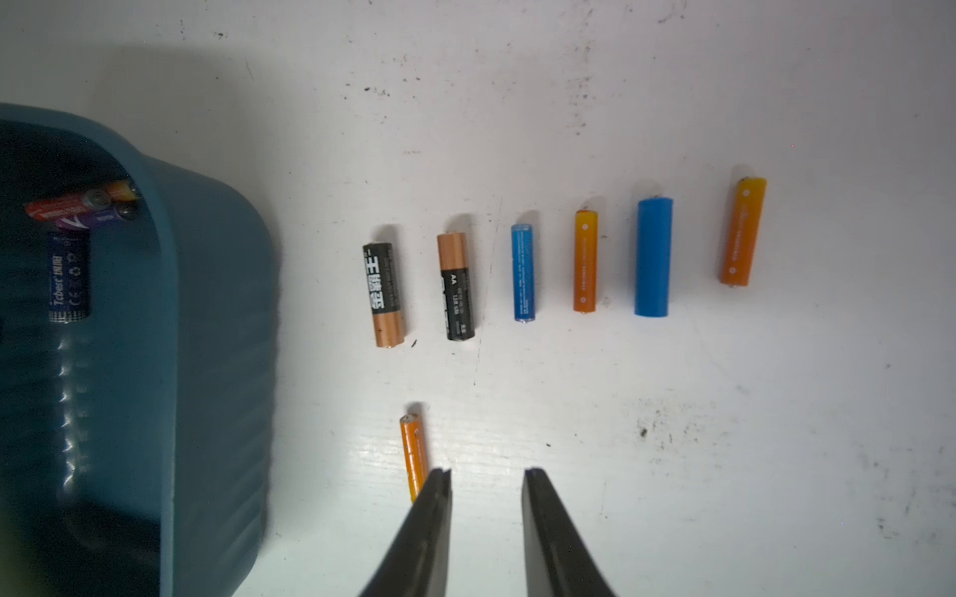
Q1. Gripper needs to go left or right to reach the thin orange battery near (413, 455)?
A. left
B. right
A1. A

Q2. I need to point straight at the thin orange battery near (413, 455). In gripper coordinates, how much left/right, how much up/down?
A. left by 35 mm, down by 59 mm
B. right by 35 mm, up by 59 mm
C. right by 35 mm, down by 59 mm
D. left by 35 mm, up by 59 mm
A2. A

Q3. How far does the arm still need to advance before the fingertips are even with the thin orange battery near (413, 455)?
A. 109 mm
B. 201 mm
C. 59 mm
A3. C

